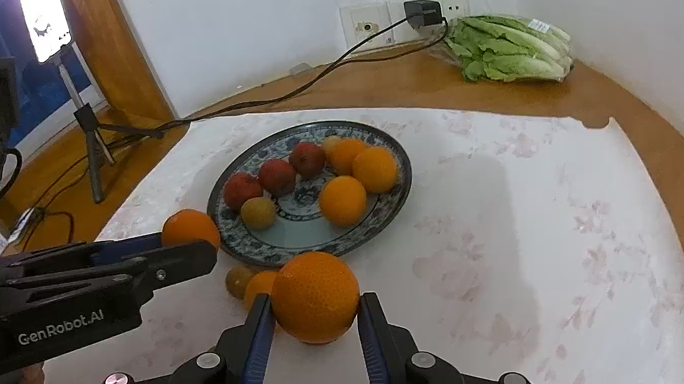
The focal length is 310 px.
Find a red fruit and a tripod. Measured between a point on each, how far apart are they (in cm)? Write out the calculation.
Red fruit: at (276, 176), depth ≈ 25.1 cm
Tripod: at (97, 148), depth ≈ 39.5 cm
Offset in the image plane ≈ 32.7 cm
Depth offset = 39.5 - 25.1 = 14.4 cm
Total distance = sqrt(offset in the image plane^2 + depth offset^2) = sqrt(32.7^2 + 14.4^2) = 35.7 cm
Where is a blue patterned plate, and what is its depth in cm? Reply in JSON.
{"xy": [298, 230], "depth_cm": 23.9}
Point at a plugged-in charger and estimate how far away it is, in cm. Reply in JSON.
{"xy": [422, 12], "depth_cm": 39.0}
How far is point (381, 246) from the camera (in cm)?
21.7
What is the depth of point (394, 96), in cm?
36.8
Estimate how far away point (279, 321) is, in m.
0.112
